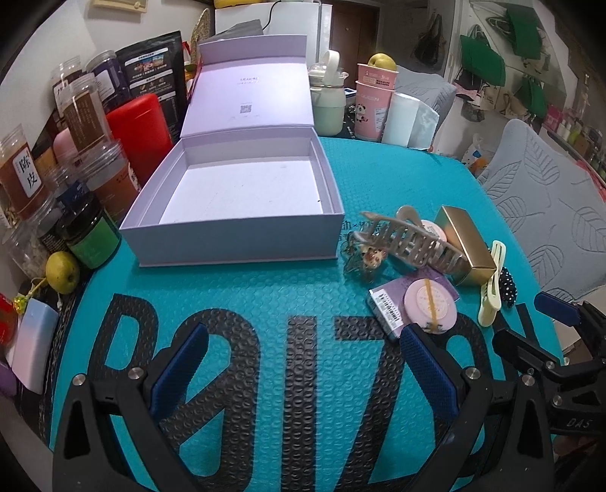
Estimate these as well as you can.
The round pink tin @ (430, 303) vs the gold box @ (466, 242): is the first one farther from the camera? No
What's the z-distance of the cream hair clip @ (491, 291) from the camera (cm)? 18.7 cm, roughly.
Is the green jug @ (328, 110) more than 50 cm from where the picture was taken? No
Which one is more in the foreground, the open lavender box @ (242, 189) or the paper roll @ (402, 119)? Should be the open lavender box.
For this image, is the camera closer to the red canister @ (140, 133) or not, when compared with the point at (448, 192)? Yes
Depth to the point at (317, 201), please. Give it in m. The point at (317, 201) sits about 0.291 m away.
